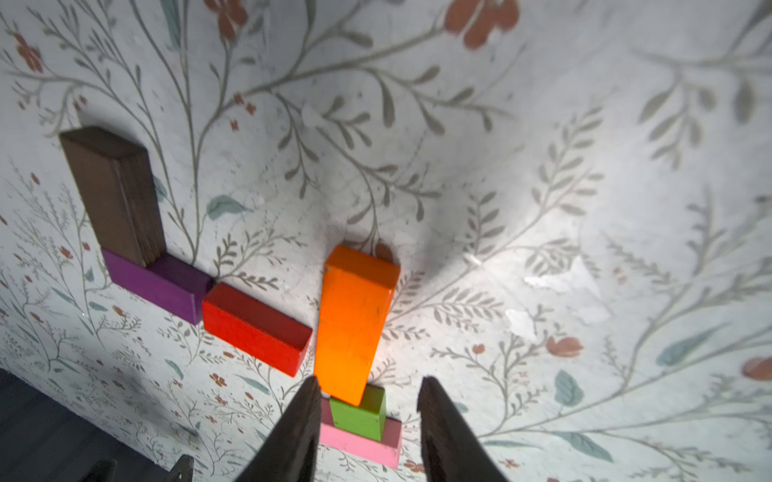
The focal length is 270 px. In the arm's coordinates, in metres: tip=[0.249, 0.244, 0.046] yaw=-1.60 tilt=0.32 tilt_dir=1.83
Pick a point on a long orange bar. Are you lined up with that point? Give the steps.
Long orange bar: at (360, 278)
Going straight down, the gripper lands at: (401, 310)
Gap right in the picture ~ -0.015 m
Gap up in the picture ~ 0.025 m
Picture right, in the arm's axes = (cos(yaw), sin(yaw)) = (cos(-1.60), sin(-1.60)) = (-0.029, -1.000)
Picture up, in the arm's axes = (-sin(yaw), cos(yaw)) = (1.000, -0.029)
Move = gap right * picture right + gap up * picture up = -0.015 * (-0.029, -1.000) + 0.025 * (1.000, -0.029) = (0.025, 0.014) m
Goal = tip + move = (0.249, 0.244) + (0.025, 0.014) = (0.274, 0.258) m
Length of the move = sqrt(0.025**2 + 0.014**2) = 0.029 m
Lined up (within 0.02 m)? 0.029 >= 0.02, so no
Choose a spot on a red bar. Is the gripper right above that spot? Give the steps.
Red bar: at (239, 320)
Going straight down, the gripper lands at: (401, 310)
Gap right in the picture ~ -0.083 m
Gap up in the picture ~ -0.018 m
Picture right, in the arm's axes = (cos(yaw), sin(yaw)) = (cos(-1.60), sin(-1.60)) = (-0.029, -1.000)
Picture up, in the arm's axes = (-sin(yaw), cos(yaw)) = (1.000, -0.029)
Move = gap right * picture right + gap up * picture up = -0.083 * (-0.029, -1.000) + (-0.018) * (1.000, -0.029) = (-0.016, 0.084) m
Goal = tip + move = (0.249, 0.244) + (-0.016, 0.084) = (0.233, 0.328) m
Length of the move = sqrt((-0.016)**2 + 0.084**2) = 0.086 m
Lined up (within 0.02 m)? 0.086 >= 0.02, so no
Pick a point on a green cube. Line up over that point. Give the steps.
Green cube: at (363, 420)
Going straight down, the gripper lands at: (401, 310)
Gap right in the picture ~ -0.016 m
Gap up in the picture ~ -0.076 m
Picture right, in the arm's axes = (cos(yaw), sin(yaw)) = (cos(-1.60), sin(-1.60)) = (-0.029, -1.000)
Picture up, in the arm's axes = (-sin(yaw), cos(yaw)) = (1.000, -0.029)
Move = gap right * picture right + gap up * picture up = -0.016 * (-0.029, -1.000) + (-0.076) * (1.000, -0.029) = (-0.076, 0.018) m
Goal = tip + move = (0.249, 0.244) + (-0.076, 0.018) = (0.173, 0.262) m
Length of the move = sqrt((-0.076)**2 + 0.018**2) = 0.078 m
Lined up before the move (within 0.02 m)? 0.078 >= 0.02, so no
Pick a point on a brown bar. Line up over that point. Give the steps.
Brown bar: at (108, 161)
Going straight down, the gripper lands at: (401, 310)
Gap right in the picture ~ -0.123 m
Gap up in the picture ~ 0.058 m
Picture right, in the arm's axes = (cos(yaw), sin(yaw)) = (cos(-1.60), sin(-1.60)) = (-0.029, -1.000)
Picture up, in the arm's axes = (-sin(yaw), cos(yaw)) = (1.000, -0.029)
Move = gap right * picture right + gap up * picture up = -0.123 * (-0.029, -1.000) + 0.058 * (1.000, -0.029) = (0.062, 0.121) m
Goal = tip + move = (0.249, 0.244) + (0.062, 0.121) = (0.311, 0.365) m
Length of the move = sqrt(0.062**2 + 0.121**2) = 0.136 m
Lined up before the move (within 0.02 m)? 0.136 >= 0.02, so no
